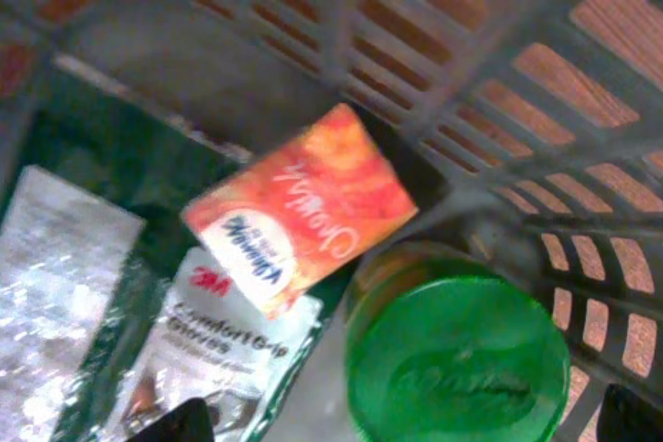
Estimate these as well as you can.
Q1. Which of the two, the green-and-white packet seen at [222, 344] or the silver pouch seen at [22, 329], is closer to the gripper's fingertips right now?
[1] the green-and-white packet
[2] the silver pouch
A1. [1]

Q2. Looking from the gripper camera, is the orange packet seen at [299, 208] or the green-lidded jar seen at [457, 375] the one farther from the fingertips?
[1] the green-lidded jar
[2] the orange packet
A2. [2]

